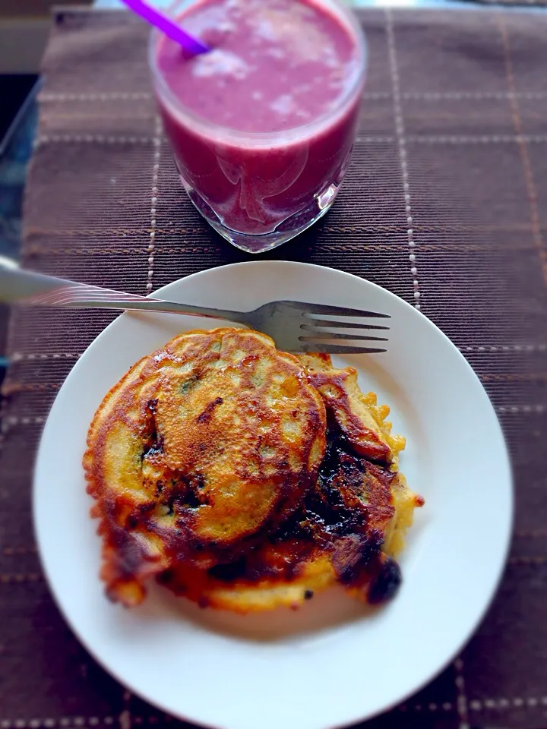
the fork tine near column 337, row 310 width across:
5 millimeters
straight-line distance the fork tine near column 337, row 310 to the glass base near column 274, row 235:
55 millimeters
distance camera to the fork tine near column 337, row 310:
438 millimeters
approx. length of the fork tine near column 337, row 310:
47 millimeters
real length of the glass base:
62 millimeters
